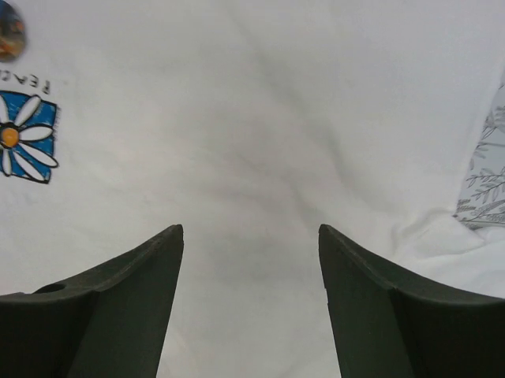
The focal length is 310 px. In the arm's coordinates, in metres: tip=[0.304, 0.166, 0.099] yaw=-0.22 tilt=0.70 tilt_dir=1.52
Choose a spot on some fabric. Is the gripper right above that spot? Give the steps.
Fabric: pixel (251, 124)
Going straight down, the gripper lands at: (267, 197)
Error right in the picture ~ -0.013 m
Error up in the picture ~ 0.054 m
Picture right, in the arm's axes = (cos(yaw), sin(yaw)) = (cos(-0.22), sin(-0.22)) = (0.976, -0.218)
Picture up, in the arm's axes = (-sin(yaw), cos(yaw)) = (0.218, 0.976)
Move = error right * picture right + error up * picture up = -0.013 * (0.976, -0.218) + 0.054 * (0.218, 0.976) = (-0.001, 0.056) m
New position = tip + move = (0.304, 0.166) + (-0.001, 0.056) = (0.303, 0.222) m
Length of the move = sqrt((-0.001)**2 + 0.056**2) = 0.056 m
Lined up (within 0.02 m)? 0.056 >= 0.02, so no
